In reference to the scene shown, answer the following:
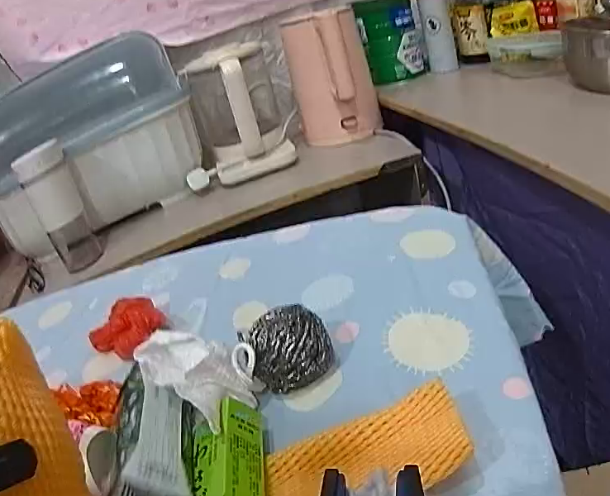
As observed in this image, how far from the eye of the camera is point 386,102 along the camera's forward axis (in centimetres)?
89.6

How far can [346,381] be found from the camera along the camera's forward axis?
351 millimetres

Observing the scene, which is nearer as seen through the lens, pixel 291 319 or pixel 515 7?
pixel 291 319

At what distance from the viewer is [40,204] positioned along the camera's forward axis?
71.1 cm

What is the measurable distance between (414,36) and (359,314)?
2.422 feet

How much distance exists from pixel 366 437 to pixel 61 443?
168 mm

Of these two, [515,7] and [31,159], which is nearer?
[31,159]

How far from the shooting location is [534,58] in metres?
0.81

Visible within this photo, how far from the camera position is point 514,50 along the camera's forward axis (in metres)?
0.80

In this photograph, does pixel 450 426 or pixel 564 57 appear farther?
pixel 564 57

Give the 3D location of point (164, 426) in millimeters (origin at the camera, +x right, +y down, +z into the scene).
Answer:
(-89, 106, 295)

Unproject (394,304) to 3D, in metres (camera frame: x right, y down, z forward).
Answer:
(0.072, 0.045, 0.409)

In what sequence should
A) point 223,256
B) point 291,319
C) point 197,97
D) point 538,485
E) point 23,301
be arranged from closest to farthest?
point 538,485 → point 291,319 → point 223,256 → point 23,301 → point 197,97

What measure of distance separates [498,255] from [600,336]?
215 mm

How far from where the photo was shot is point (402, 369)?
13.64 inches

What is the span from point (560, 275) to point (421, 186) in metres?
0.26

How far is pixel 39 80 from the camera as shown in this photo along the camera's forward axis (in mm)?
797

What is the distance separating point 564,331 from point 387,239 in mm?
374

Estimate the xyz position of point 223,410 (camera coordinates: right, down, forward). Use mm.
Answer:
(-52, 98, 303)

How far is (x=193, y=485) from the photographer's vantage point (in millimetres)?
269

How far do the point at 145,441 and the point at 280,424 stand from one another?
95 millimetres

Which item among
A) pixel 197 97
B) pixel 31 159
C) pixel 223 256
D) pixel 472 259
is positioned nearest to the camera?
pixel 472 259

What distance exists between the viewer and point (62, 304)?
1.976 feet
